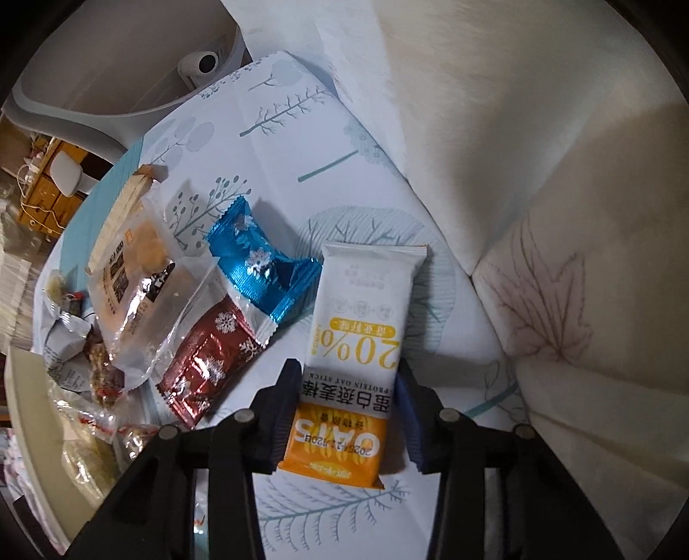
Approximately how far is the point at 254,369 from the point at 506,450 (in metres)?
0.127

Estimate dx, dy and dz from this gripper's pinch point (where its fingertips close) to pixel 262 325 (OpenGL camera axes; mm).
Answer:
(-44, 22, -1)

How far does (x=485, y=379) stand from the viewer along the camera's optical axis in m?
0.117

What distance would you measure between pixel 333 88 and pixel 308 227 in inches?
5.51

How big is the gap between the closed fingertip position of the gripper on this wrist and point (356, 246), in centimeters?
6.2

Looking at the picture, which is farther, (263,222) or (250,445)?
(263,222)

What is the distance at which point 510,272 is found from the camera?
0.078 meters

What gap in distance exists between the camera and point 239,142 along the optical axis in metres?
0.176

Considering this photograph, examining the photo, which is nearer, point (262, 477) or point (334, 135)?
point (262, 477)

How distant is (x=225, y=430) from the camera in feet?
0.225

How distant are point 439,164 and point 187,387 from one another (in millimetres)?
167

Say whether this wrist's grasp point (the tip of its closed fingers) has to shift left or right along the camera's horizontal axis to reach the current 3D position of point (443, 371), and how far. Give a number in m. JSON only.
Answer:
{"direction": "right", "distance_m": 0.048}

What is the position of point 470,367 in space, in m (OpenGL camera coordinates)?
(0.063, -0.036, -0.120)

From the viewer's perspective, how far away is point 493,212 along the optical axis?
0.071 m

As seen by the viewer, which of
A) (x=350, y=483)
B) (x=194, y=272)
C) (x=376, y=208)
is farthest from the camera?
(x=376, y=208)

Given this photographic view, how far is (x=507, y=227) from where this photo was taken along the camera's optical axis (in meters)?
0.073

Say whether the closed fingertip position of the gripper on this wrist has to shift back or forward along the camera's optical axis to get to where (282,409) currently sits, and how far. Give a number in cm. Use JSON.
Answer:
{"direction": "back", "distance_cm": 4.5}

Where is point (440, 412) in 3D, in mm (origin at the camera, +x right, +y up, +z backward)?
(32, -39, -79)

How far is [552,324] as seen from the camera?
2.47 inches

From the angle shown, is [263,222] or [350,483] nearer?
[350,483]

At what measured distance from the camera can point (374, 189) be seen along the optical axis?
0.483 feet

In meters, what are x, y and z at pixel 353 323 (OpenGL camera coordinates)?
(0.004, -0.012, -0.117)

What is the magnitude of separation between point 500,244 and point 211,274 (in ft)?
0.435

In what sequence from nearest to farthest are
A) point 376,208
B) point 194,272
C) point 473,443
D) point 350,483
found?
1. point 473,443
2. point 350,483
3. point 194,272
4. point 376,208

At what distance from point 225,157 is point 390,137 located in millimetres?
133

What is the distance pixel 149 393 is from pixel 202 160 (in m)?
0.194

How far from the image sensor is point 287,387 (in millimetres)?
96
